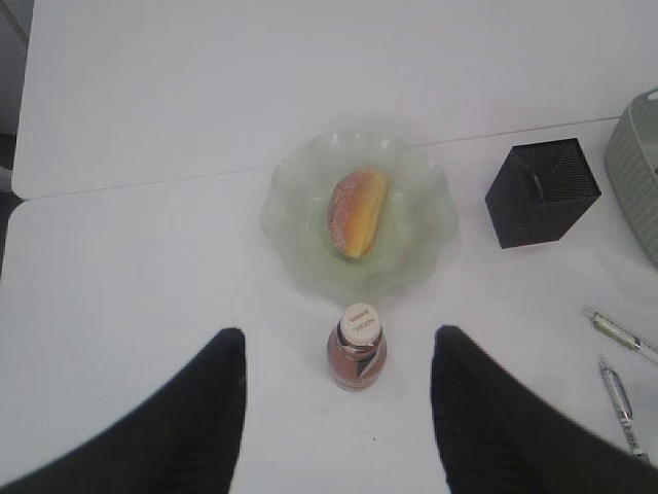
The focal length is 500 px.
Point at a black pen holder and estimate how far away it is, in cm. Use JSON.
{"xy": [542, 193], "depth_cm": 51.0}
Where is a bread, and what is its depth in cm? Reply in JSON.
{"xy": [358, 211], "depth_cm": 55.8}
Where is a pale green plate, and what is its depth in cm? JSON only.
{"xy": [297, 207], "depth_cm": 60.5}
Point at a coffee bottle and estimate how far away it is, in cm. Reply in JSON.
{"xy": [358, 347], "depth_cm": 40.4}
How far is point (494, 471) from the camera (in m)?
0.08
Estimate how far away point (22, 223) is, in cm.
62.7
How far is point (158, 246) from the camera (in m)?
0.61
